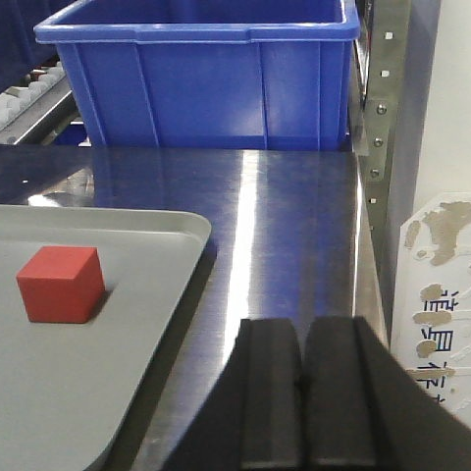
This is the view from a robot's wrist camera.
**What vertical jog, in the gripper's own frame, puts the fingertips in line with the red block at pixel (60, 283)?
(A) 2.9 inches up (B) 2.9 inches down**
B

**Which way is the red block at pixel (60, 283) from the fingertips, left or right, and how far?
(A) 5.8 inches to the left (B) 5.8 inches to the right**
A

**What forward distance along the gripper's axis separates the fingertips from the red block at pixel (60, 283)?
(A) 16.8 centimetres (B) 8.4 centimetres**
A

